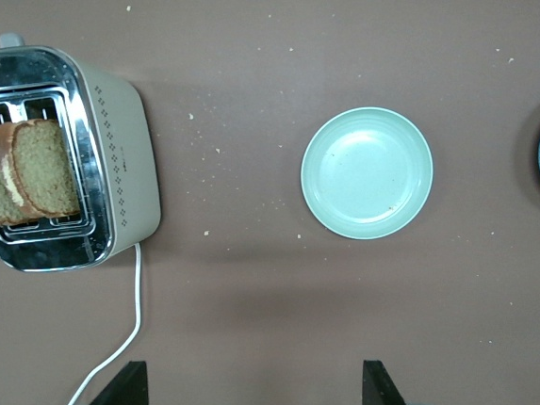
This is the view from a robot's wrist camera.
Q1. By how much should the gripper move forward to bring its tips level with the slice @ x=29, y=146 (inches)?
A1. 8.8 inches

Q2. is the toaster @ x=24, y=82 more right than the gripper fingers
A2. no

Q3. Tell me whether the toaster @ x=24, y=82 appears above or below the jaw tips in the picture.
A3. above

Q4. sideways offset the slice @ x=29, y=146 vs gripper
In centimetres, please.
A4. 25.0 centimetres to the left

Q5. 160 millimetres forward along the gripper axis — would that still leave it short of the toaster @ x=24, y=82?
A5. yes

